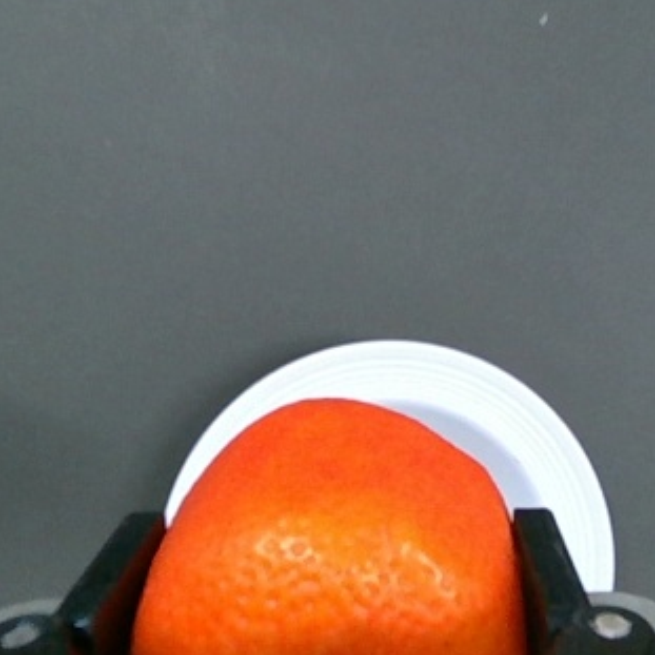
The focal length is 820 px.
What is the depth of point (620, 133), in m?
0.443
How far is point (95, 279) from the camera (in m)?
0.423
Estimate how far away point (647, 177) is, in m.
0.443
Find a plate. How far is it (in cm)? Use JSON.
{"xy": [445, 388], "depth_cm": 40.5}
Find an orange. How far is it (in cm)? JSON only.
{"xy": [329, 622], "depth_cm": 11.4}
